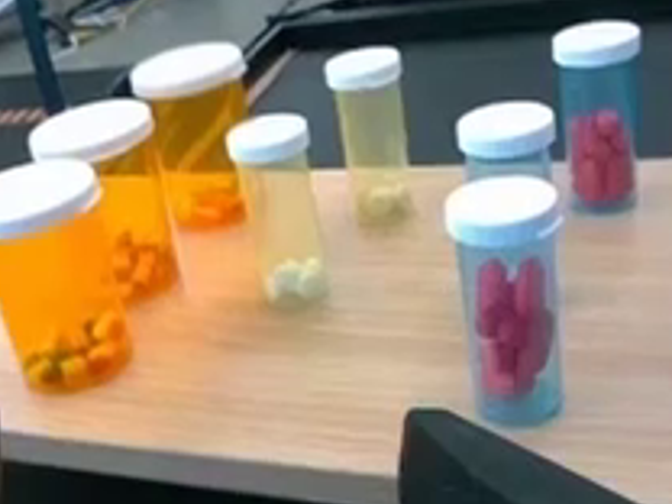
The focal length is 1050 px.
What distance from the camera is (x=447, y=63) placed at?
638mm

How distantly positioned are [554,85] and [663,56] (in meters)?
0.059

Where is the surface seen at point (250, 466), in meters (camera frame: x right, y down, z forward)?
(-0.025, 0.061, 0.296)

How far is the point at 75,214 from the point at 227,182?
0.359ft

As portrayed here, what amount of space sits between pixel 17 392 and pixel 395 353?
12.6 cm

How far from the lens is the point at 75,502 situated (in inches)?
13.29

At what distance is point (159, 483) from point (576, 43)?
202 millimetres

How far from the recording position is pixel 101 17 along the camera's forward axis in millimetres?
3044

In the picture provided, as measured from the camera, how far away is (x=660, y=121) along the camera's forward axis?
0.527 metres

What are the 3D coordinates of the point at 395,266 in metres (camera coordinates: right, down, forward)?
(0.018, 0.005, 0.379)

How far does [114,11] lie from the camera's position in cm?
308.7

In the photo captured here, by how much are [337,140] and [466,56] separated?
122 millimetres

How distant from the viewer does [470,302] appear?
0.924 feet

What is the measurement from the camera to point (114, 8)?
10.224 ft

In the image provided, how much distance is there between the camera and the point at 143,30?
284.7 centimetres

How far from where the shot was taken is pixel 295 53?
72.2cm

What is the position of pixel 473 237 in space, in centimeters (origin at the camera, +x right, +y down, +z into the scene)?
(3.2, -0.3, 27.0)

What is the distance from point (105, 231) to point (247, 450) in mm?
91
